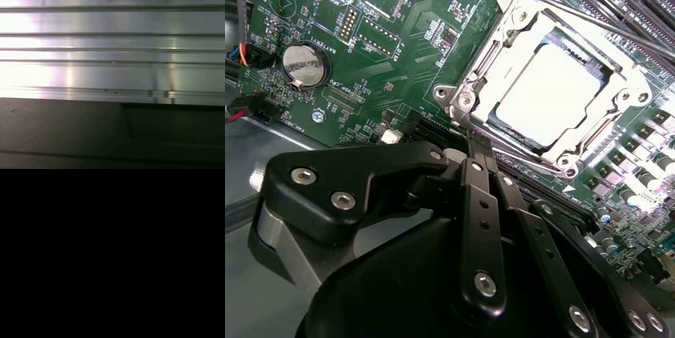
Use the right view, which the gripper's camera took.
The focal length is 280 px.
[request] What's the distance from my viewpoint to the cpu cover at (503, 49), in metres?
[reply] Approximately 0.132 metres.
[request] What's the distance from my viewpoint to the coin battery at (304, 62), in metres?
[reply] Approximately 0.136 metres.
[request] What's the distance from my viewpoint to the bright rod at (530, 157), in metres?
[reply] Approximately 0.165 metres.
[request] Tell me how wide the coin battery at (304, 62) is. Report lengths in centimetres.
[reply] Something like 2.3 centimetres.
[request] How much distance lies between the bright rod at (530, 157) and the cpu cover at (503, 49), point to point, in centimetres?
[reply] roughly 6.4 centimetres
